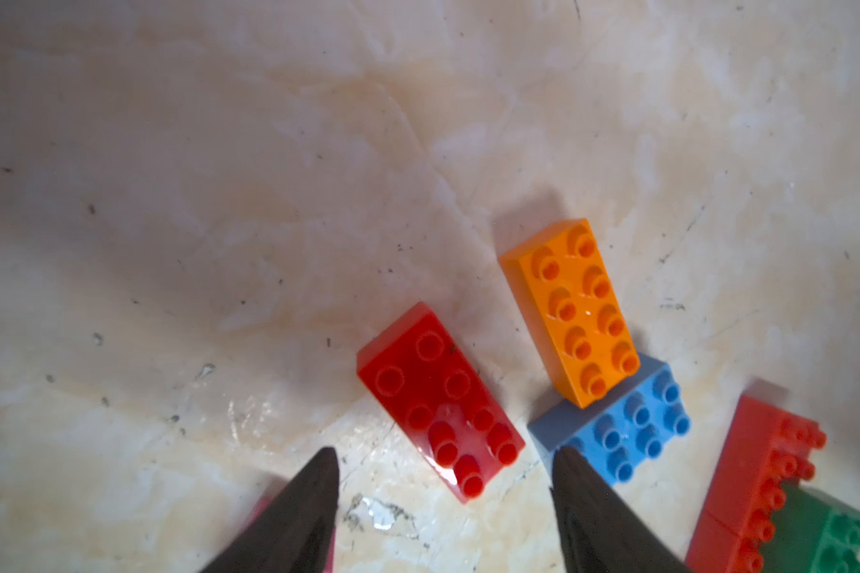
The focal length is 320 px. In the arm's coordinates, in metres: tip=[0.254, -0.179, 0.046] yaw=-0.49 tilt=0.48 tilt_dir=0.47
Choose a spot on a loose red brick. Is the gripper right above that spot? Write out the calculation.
Loose red brick: at (439, 402)
Going straight down, the gripper lands at: (430, 439)
Error right in the picture ≈ 0.005 m
Error up in the picture ≈ 0.010 m
Picture right, in the arm's axes = (cos(yaw), sin(yaw)) = (cos(-0.49), sin(-0.49)) = (0.882, -0.471)
Picture up, in the arm's axes = (-sin(yaw), cos(yaw)) = (0.471, 0.882)
Move = error right × picture right + error up × picture up = 0.005 × (0.882, -0.471) + 0.010 × (0.471, 0.882) = (0.009, 0.006) m
New position = tip + move = (0.254, -0.179) + (0.009, 0.006) = (0.263, -0.173) m
Length of the move = √(0.009² + 0.006²) = 0.011 m
Lined up (within 0.02 m)? 0.011 < 0.02, so yes
